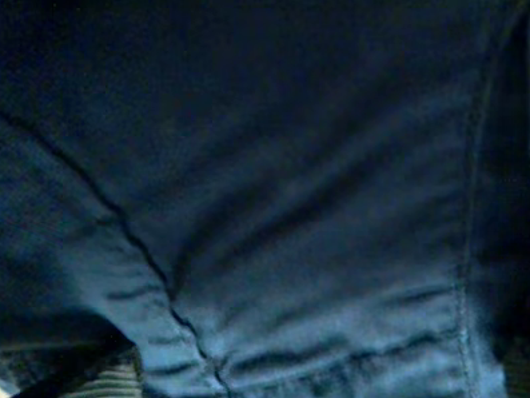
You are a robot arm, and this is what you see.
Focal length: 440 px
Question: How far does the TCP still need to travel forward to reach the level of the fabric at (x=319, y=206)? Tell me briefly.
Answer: Estimated 0.7cm.

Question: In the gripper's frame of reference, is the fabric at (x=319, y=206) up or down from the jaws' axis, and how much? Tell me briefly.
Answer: Target offset 3.4cm up.

